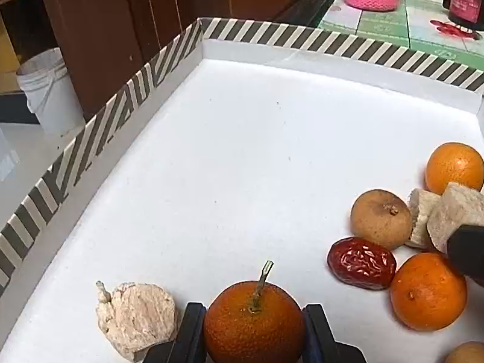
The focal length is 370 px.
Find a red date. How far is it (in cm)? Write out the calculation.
Location: (361, 263)
Edge pixels: (352, 286), (370, 242)
Apparent size = √((370 - 352)² + (286 - 242)²) = 48 px
Physical size ≈ 1.9 cm
Distance from the camera = focal length × physical size / apparent size = 370 × 1.9 / 48 = 14.6 cm
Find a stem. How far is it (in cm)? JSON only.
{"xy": [257, 295], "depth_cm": 10.3}
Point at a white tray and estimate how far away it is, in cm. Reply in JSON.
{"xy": [257, 135], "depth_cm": 21.1}
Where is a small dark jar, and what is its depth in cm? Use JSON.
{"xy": [468, 3], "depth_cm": 34.9}
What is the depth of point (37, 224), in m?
0.138
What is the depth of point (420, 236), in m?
0.148
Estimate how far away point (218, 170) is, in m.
0.192
